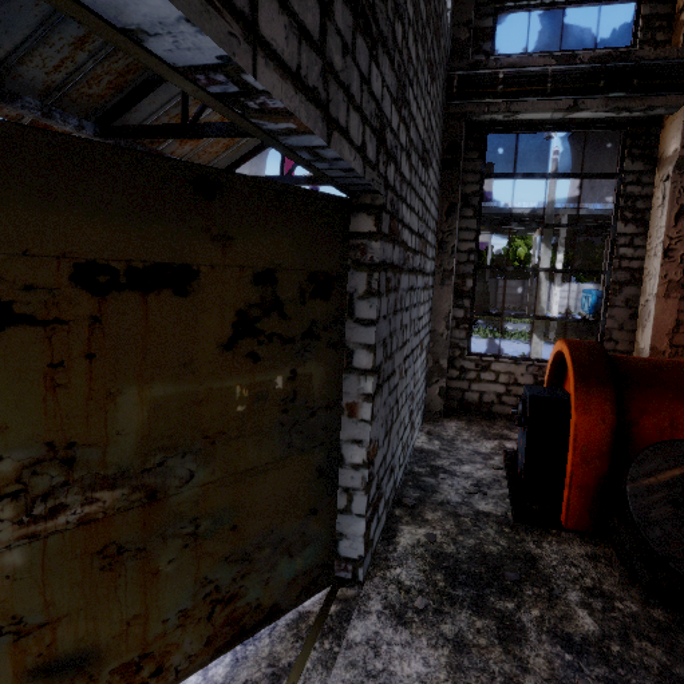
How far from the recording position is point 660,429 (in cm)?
506

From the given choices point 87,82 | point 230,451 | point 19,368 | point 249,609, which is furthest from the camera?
point 249,609

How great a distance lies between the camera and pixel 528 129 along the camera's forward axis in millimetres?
8831

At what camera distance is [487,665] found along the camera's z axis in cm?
364

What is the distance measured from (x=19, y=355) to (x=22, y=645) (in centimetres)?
172

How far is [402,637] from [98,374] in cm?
338

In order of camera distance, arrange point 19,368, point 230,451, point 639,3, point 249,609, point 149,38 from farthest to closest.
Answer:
point 639,3
point 249,609
point 230,451
point 19,368
point 149,38

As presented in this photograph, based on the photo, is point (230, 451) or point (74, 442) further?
point (230, 451)

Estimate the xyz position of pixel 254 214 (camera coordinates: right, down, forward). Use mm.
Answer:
(-653, -975, 3278)

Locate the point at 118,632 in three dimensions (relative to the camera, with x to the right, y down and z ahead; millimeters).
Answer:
(-1491, 1948, 3101)

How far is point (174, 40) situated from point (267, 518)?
3.47 meters

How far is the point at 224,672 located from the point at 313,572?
1018mm

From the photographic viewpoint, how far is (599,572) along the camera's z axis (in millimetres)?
4736

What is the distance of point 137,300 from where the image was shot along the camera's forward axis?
9.28 feet

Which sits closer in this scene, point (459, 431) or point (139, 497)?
point (139, 497)

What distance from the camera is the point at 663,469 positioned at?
438cm

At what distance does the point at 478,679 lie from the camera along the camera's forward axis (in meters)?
3.50

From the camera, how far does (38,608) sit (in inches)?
108

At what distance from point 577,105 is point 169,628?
9743 mm

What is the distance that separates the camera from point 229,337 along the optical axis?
330 cm

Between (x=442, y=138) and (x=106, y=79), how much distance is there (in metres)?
7.12

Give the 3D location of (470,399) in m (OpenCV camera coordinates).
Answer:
(3.07, 1.35, 10.03)

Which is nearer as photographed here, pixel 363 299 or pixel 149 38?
pixel 149 38
